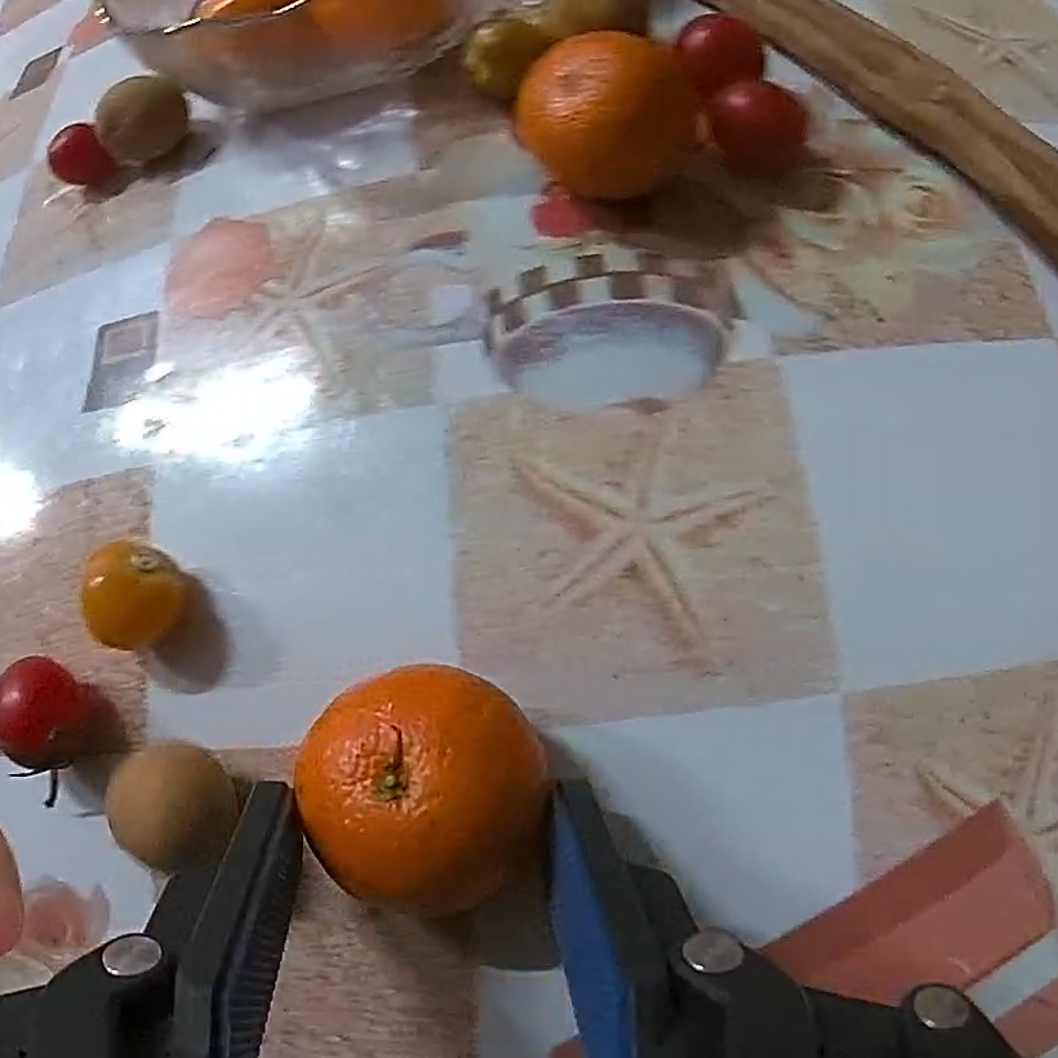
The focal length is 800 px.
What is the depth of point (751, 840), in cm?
11.9
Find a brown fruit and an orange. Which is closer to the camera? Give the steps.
Brown fruit: pixel (139, 118), depth ≈ 17.6 cm
Orange: pixel (419, 776), depth ≈ 10.5 cm
Compare the depths: 10.5 < 17.6
Answer: orange
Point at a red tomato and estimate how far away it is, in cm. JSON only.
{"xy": [756, 124], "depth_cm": 12.8}
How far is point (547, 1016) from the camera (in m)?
0.122
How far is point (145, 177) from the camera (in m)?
0.193
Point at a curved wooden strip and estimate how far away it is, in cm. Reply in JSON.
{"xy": [899, 83], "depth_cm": 12.5}
